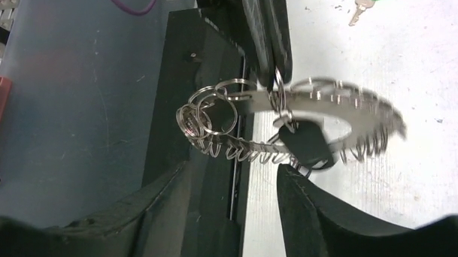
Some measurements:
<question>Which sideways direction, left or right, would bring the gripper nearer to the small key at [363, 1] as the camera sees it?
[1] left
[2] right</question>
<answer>2</answer>
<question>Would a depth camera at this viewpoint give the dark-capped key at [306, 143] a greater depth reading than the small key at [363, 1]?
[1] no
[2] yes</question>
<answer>1</answer>
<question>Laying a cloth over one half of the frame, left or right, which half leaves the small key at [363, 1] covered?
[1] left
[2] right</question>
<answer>2</answer>
